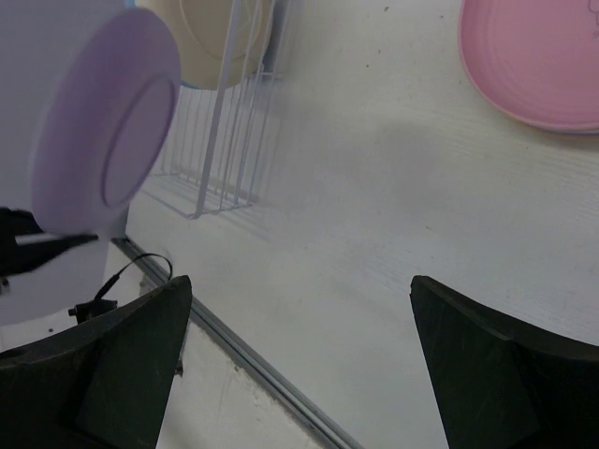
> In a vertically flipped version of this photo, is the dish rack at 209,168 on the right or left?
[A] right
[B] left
[B] left
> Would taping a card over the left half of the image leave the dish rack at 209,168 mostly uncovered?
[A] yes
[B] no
[B] no
